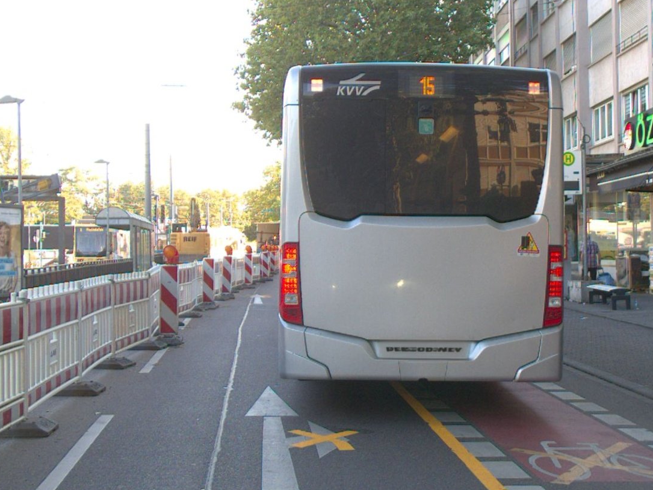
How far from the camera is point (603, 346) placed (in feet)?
47.5

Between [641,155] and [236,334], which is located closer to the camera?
[236,334]

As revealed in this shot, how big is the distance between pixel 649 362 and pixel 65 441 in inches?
310

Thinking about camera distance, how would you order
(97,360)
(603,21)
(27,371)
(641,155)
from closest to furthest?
(27,371), (97,360), (641,155), (603,21)

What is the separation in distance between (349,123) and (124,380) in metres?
4.49

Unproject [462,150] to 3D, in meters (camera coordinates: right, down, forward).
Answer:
(1.15, -0.76, 8.19)

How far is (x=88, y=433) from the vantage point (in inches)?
312

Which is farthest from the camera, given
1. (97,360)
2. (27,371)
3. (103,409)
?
(97,360)

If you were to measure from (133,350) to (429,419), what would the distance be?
6.84 metres

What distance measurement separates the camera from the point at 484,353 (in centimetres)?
819

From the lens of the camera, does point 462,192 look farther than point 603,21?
No

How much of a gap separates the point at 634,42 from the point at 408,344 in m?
25.1

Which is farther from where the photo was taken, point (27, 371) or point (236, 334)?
point (236, 334)

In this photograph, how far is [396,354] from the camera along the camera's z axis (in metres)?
8.19

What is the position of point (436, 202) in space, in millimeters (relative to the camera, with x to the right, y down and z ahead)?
(934, -343, 8202)

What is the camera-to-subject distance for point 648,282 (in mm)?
27024

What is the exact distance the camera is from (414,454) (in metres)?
7.30

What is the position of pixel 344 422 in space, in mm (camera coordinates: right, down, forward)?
(158, 1468, 8466)

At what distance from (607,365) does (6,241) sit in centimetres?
1323

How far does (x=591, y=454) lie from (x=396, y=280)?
2.05 meters

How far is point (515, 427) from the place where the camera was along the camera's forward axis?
8.30m

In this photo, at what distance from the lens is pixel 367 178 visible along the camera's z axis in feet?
26.9

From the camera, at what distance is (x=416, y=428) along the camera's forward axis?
318 inches
